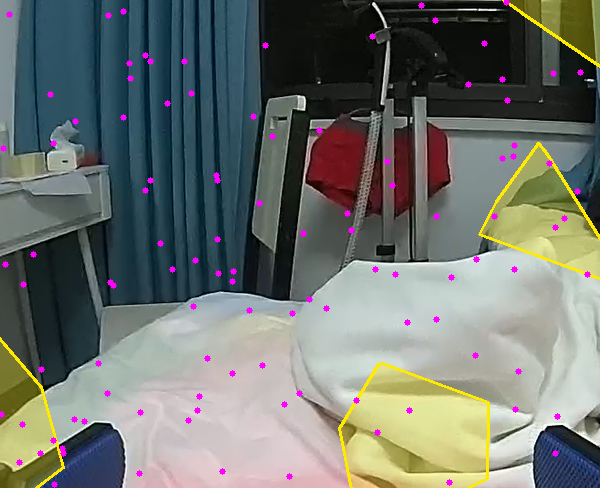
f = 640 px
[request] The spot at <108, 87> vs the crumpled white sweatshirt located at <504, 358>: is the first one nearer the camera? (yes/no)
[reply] no
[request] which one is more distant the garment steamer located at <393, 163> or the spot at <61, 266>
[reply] the spot at <61, 266>
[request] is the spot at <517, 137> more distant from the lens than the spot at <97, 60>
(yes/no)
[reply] no
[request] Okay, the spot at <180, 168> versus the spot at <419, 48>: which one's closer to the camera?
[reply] the spot at <419, 48>
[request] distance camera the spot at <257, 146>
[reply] approx. 2.0 metres
